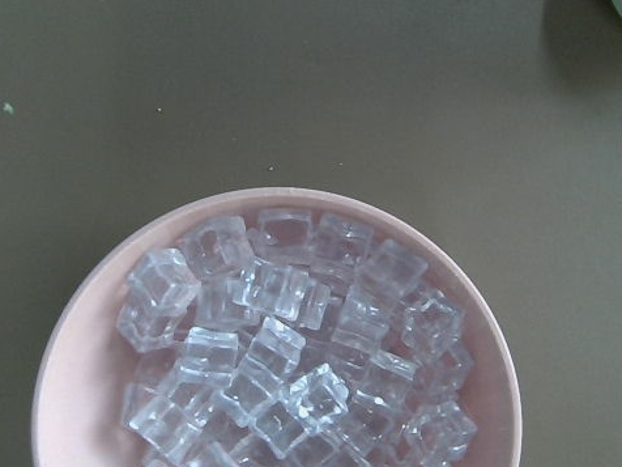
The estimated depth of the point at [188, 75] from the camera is 33.9 cm.
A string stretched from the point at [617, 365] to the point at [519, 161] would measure 12.9 cm.
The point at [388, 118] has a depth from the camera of 33.8 cm.
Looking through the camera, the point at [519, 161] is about 33.8 cm away.
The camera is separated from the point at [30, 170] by 34.1 cm.
